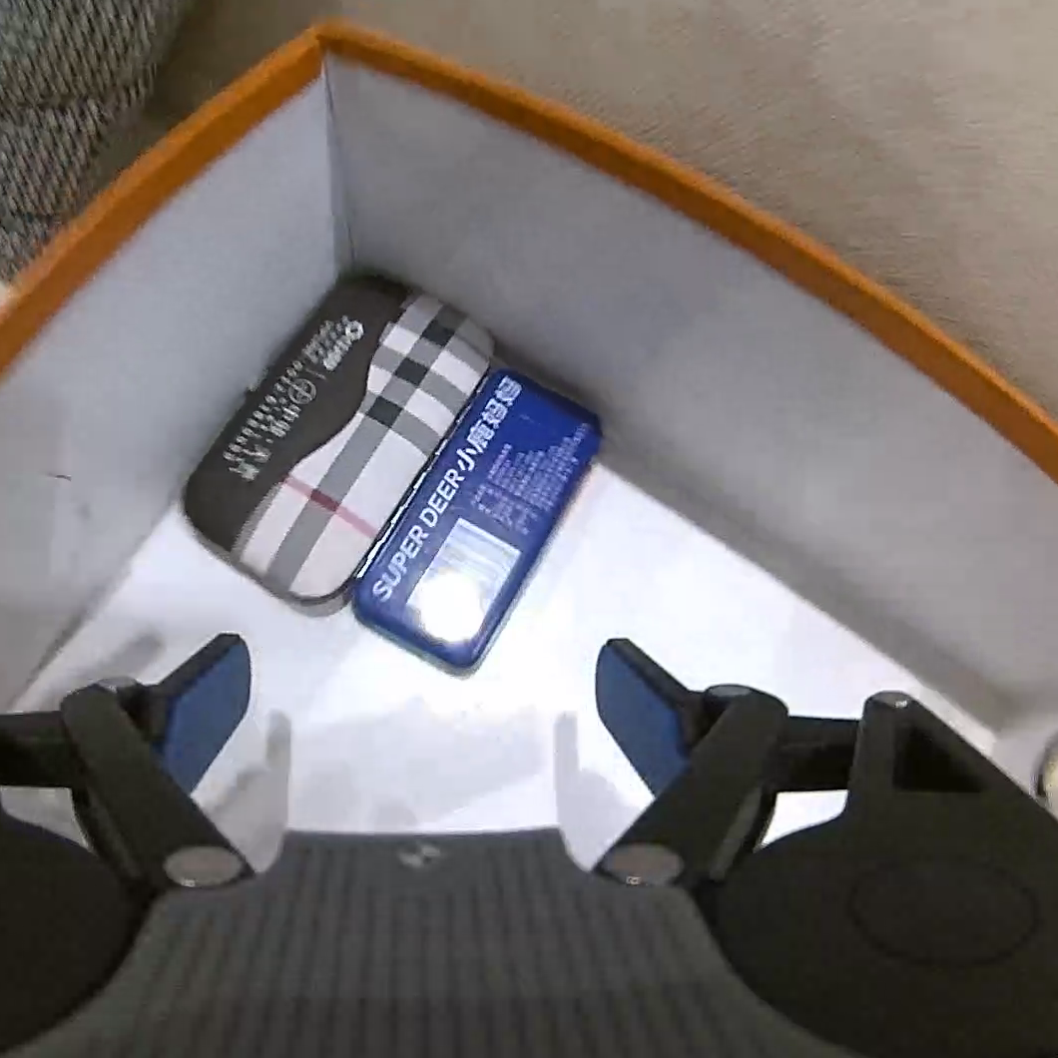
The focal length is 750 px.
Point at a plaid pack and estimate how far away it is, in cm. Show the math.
Position in the image: (301, 482)
Opposite edges: (245, 568), (423, 295)
Span in the image = √((423 − 245)² + (568 − 295)²) = 326 px
Actual span ≈ 11.6 cm
Depth = focal length × actual span ÷ span in the image = 750 × 11.6 ÷ 326 = 26.7 cm
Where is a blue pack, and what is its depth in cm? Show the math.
Position in the image: (451, 564)
Opposite edges: (405, 644), (547, 390)
Span in the image = √((547 − 405)² + (644 − 390)²) = 291 px
Actual span ≈ 10.0 cm
Depth = focal length × actual span ÷ span in the image = 750 × 10.0 ÷ 291 = 25.8 cm
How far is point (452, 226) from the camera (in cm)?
23.4
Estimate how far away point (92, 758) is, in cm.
7.1
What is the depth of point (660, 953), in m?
0.045
